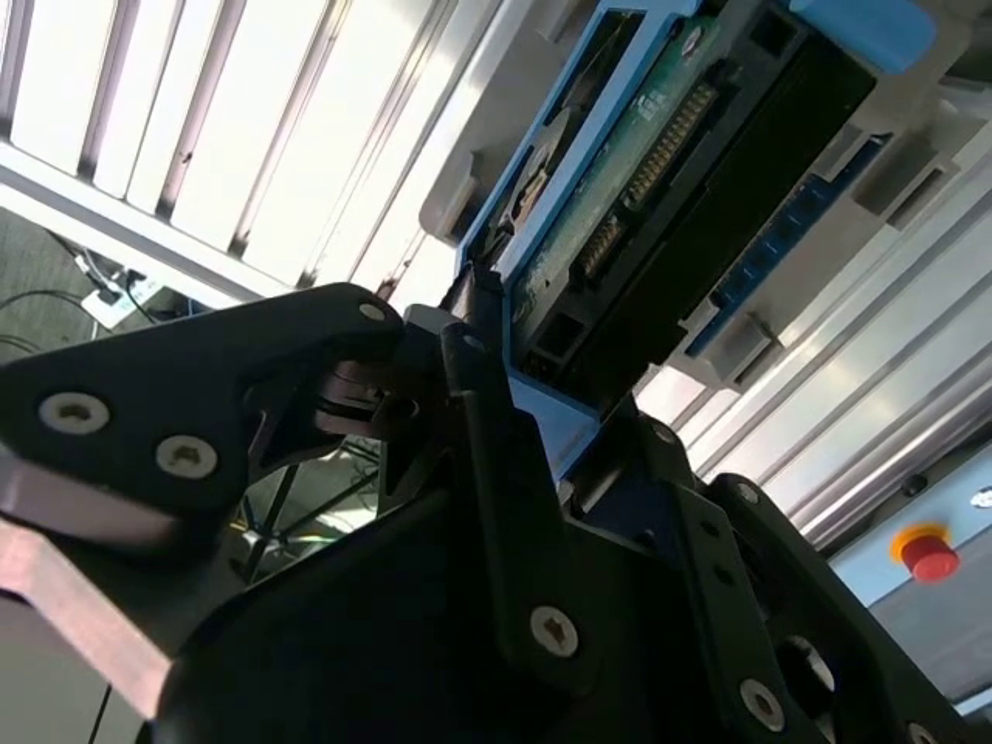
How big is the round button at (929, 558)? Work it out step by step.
Actual size ≈ 2.9 cm
Endpoints: (913, 575), (946, 542)
Size in pixels = √((946 - 913)² + (575 - 542)²) = 47 px
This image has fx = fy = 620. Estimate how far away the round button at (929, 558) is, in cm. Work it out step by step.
Distance from the camera = focal length × actual size / size in pixels = 620 × 2.9 / 47 = 38.3 cm
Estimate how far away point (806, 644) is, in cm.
9.7
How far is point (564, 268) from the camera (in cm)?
12.6
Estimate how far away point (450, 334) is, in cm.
11.5
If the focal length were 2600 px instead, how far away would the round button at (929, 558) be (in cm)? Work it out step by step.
Distance from the camera = focal length × actual size / size in pixels = 2600 × 2.9 / 47 = 160.4 cm
